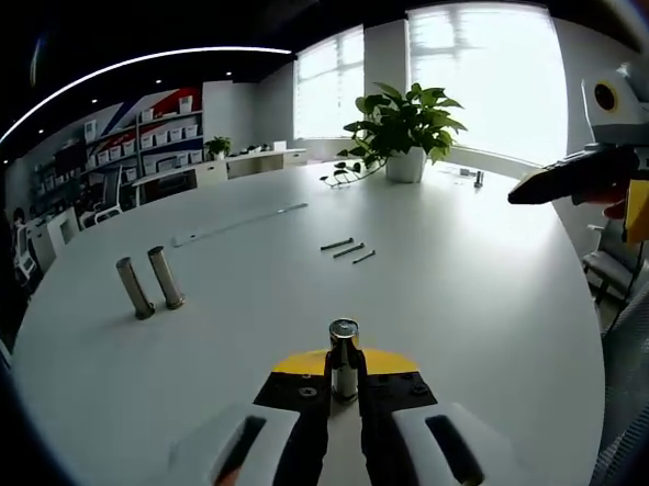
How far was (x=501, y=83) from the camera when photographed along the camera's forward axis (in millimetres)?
1331

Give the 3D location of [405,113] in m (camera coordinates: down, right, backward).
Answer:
(-0.431, 0.260, -0.648)

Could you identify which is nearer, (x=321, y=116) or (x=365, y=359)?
(x=365, y=359)

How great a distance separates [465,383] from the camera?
0.120 meters

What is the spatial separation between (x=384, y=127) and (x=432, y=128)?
0.532 feet

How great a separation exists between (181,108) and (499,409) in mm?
5874

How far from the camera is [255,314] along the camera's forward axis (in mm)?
203

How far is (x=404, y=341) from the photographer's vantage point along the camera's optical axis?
0.166 m

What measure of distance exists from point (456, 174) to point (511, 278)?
99.3 cm

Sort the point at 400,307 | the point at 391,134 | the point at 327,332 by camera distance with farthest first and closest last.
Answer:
the point at 391,134 > the point at 400,307 > the point at 327,332

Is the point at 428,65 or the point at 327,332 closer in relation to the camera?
the point at 327,332

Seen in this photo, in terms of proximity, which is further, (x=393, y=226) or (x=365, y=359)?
(x=393, y=226)

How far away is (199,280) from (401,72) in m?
2.919

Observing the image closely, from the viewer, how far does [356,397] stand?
126mm

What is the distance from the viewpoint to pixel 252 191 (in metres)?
0.674

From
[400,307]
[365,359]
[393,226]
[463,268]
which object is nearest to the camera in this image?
[365,359]

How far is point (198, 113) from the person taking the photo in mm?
4106

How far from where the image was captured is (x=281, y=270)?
0.271 m

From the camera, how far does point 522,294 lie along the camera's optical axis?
195 millimetres

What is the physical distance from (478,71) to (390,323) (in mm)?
2637

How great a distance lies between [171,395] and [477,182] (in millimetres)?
1054

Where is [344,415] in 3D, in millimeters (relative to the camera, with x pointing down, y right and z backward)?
(106, 10, -114)

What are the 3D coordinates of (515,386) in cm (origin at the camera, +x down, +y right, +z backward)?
(10.7, 14.0, -10.3)
